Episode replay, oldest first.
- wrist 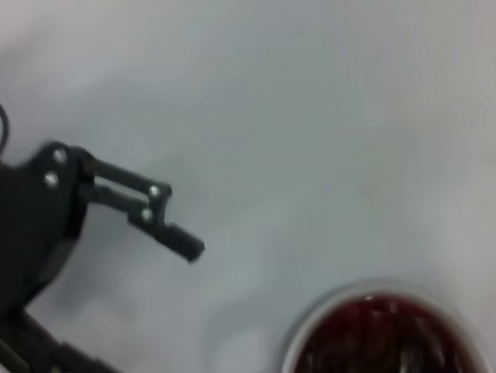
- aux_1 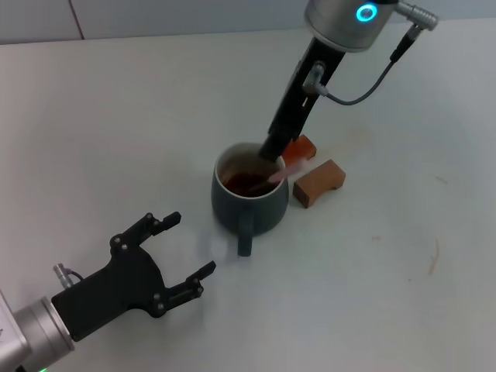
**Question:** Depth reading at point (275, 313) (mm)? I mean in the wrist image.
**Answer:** 334 millimeters

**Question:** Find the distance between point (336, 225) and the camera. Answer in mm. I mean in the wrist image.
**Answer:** 342 millimeters

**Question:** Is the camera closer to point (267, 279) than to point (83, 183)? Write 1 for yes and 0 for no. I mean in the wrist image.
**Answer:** 0

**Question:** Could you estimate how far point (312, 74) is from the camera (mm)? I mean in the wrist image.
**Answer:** 364 millimeters

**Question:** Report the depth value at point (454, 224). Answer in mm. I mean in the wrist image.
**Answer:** 335 millimeters

